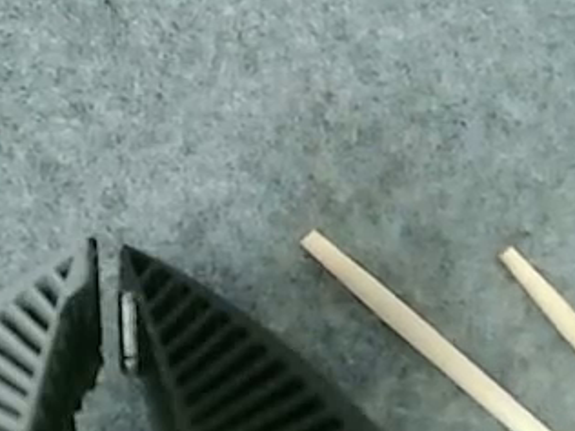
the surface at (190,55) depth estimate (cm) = 17.1
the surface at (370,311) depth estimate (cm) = 17.5
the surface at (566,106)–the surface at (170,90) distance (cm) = 9.6
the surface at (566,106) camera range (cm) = 20.2
